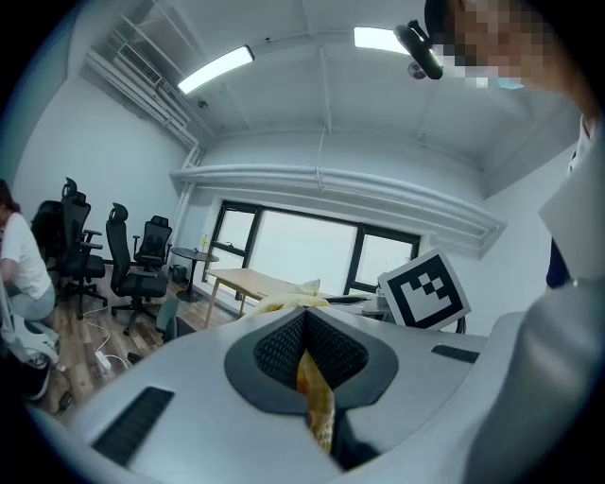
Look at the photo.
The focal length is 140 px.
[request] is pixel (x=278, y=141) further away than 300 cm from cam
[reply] no
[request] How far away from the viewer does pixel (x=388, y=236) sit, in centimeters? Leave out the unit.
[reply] 202.4
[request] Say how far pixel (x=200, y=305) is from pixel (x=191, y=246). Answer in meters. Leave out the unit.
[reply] 1.282
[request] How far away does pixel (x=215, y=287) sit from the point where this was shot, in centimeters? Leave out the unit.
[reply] 135.0
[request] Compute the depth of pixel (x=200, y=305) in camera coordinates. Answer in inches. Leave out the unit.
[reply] 75.0
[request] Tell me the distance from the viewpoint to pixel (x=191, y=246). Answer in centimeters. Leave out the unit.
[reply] 249.5
